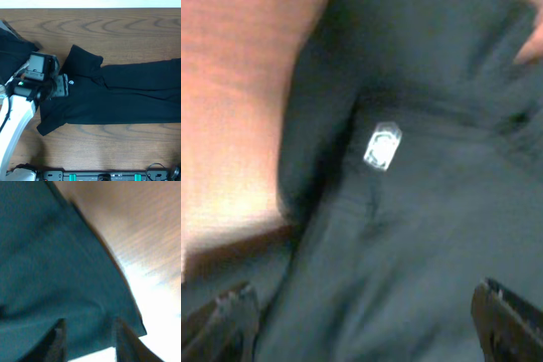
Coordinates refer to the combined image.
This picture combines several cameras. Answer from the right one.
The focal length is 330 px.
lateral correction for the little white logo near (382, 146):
right: 0.012 meters
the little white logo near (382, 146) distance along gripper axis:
0.158 meters
